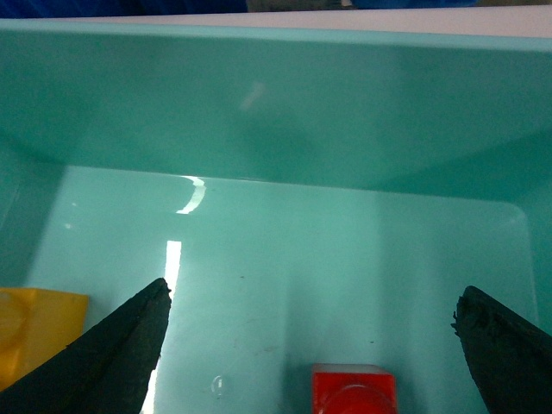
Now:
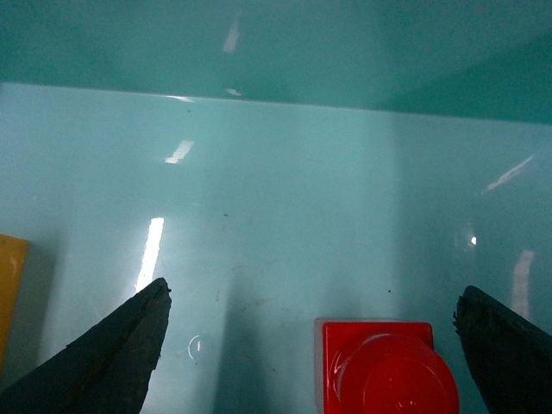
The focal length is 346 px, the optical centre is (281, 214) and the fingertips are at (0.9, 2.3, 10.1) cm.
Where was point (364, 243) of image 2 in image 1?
[353, 300]
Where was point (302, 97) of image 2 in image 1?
[305, 178]
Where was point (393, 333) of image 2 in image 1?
[363, 383]
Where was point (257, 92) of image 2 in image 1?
[269, 176]
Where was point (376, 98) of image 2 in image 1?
[370, 180]
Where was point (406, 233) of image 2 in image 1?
[388, 292]
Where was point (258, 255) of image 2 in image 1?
[267, 310]
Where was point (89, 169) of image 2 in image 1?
[134, 235]
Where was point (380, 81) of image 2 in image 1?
[377, 166]
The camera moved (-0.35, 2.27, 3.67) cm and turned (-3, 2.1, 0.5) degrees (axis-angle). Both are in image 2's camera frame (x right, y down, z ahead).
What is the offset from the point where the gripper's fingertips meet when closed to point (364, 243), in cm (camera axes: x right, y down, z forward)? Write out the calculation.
In image 1: (353, 300)
Lens distortion: small
Without the rotation = (353, 300) rotated by (3, -2.1, -0.5) degrees = (340, 280)
Disparity in y = 280 - 243 = 37 px
Pixels from centre = 280 - 214 = 66 px
Depth = (focal length * move down - pixels from centre * move ahead) / disparity = (346 * 2.27 - 66 * 3.67) / 37 = (785.42 - 242.22) / 37 = 543.2 / 37 = 14.7 cm
Right of the camera = (x - centre x) * depth / focal length = (364 - 281) * 14.7 / 346 = 3.5 cm
Down from the camera = (y - centre y) * depth / focal length = (243 - 214) * 14.7 / 346 = 1.2 cm
Offset = (right, down, depth) - fingertips = (3.5, 1.2, 14.7) - (0.9, 2.3, 10.1) = (2.6, -1.1, 4.6) cm
Between the fingers? no
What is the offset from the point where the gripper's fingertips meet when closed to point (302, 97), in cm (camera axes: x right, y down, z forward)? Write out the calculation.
In image 1: (305, 178)
Lens distortion: small
Without the rotation = (305, 178) rotated by (3, -2.1, -0.5) degrees = (292, 159)
Disparity in y = 159 - 97 = 62 px
Pixels from centre = 159 - 214 = -55 px
Depth = (focal length * move down - pixels from centre * move ahead) / disparity = (346 * 2.27 - (-55) * 3.67) / 62 = (785.42 - (-201.85)) / 62 = 987.27 / 62 = 15.9 cm
Right of the camera = (x - centre x) * depth / focal length = (302 - 281) * 15.9 / 346 = 1.0 cm
Down from the camera = (y - centre y) * depth / focal length = (97 - 214) * 15.9 / 346 = -5.4 cm
Offset = (right, down, depth) - fingertips = (1.0, -5.4, 15.9) - (0.9, 2.3, 10.1) = (0.1, -7.7, 5.8) cm
Between the fingers? no
